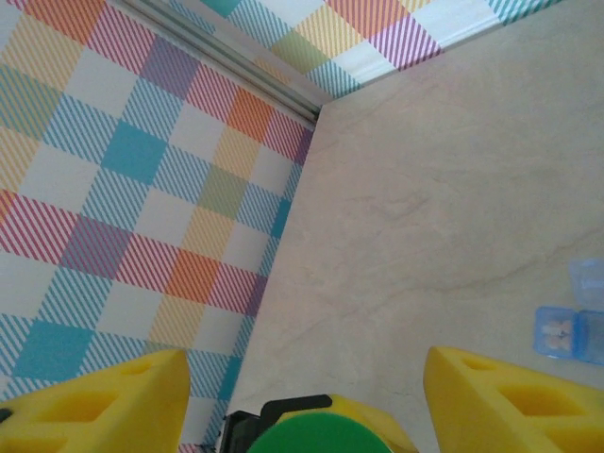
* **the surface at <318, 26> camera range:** 59 centimeters
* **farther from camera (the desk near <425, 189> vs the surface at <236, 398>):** The surface at <236, 398>
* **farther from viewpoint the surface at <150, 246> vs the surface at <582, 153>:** The surface at <150, 246>
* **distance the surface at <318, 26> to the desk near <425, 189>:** 32 centimeters
